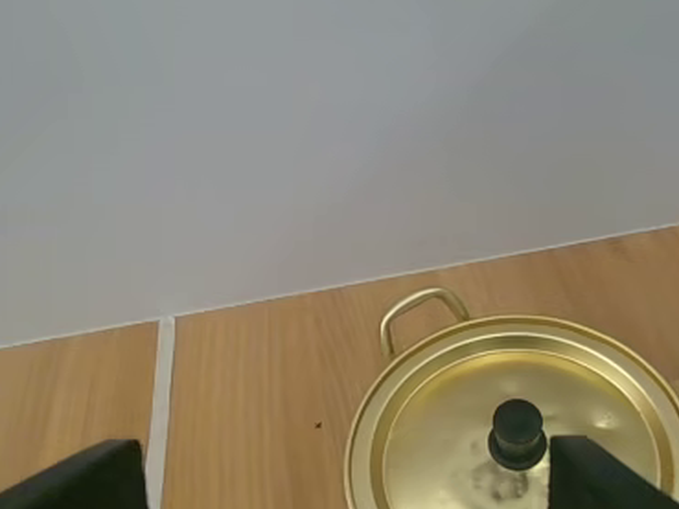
Measured from the camera, is the spot at pixel column 630, row 500 farther than the spot at pixel column 622, row 261? True or false? -> false
Okay, the black knob @ column 517, row 432 versus the spot at pixel column 197, row 219: which one's closer to the camera? Answer in a sentence. -> In the depth comparison of the black knob @ column 517, row 432 and the spot at pixel column 197, row 219, the closer one is the black knob @ column 517, row 432.
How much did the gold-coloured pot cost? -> The photo can't show what the pot cost.
What distance separates the spot at pixel column 571, row 52 from the camera? Answer in a sentence. -> The camera is separated from the spot at pixel column 571, row 52 by 412 mm.
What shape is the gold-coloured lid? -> Round, like a circle
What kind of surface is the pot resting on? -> A brown, wood-look surface
